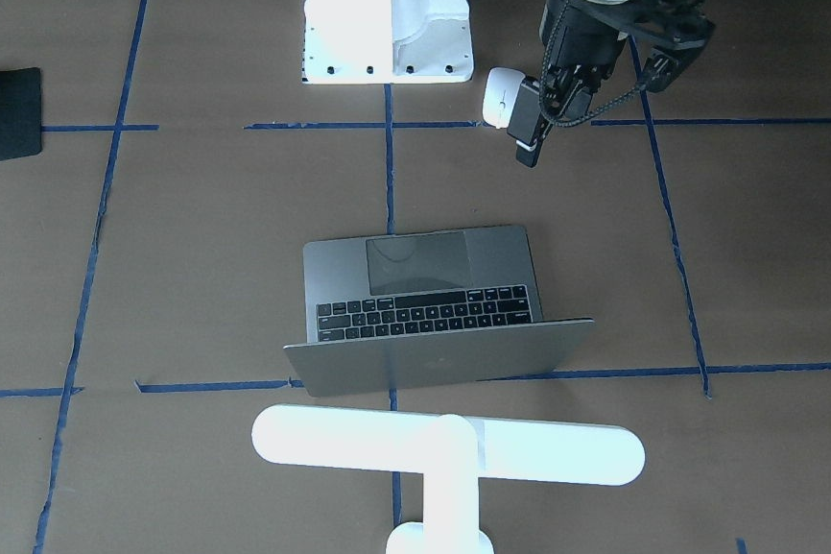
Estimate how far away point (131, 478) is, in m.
0.775
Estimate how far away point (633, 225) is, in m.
0.949
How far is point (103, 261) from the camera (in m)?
0.884
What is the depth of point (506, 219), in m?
0.936
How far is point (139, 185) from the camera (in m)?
0.933
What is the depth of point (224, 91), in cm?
101.2
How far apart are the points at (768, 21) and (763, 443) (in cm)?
73.4
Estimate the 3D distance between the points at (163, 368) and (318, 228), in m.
0.271
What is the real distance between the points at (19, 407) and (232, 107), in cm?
50.8
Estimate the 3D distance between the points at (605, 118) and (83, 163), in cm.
77.5
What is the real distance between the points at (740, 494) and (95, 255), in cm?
87.6
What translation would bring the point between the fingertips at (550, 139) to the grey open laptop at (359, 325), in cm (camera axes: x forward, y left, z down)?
17.6, 21.6, 19.5
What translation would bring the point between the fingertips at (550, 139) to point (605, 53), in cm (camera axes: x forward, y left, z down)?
-12.3, -2.5, -4.2
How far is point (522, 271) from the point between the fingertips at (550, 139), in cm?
25.3
